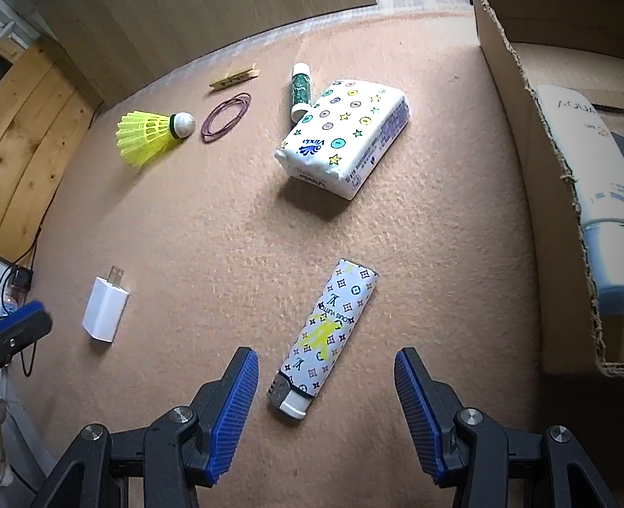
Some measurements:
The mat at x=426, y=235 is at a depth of 15.5cm.
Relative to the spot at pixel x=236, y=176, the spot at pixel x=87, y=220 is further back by 10.8cm.
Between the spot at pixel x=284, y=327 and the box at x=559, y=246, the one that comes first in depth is the box at x=559, y=246.
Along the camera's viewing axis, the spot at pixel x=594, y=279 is 8.1cm out.
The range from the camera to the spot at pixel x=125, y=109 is 45.4cm.
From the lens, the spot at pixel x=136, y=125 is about 26.8cm away.
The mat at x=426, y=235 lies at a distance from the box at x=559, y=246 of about 7.4cm.
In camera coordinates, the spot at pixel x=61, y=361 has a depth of 26.5cm.
